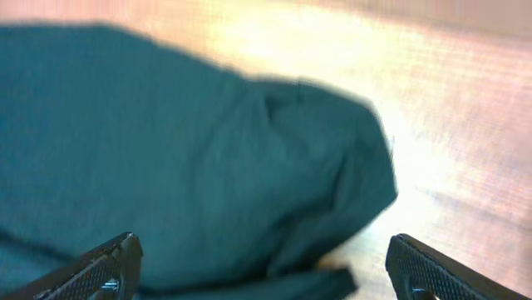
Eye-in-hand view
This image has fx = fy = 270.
Q1. What's the horizontal offset of the black fabric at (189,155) from the tool tip in this view? Give it in millimetres. Use a full sentence.
A1. Compared with the fingertips, the black fabric sits off to the side by 77 millimetres to the left.

Q2. Would the black fabric remain out ahead of the end effector after it moves 100 millimetres forward?
A2. Yes

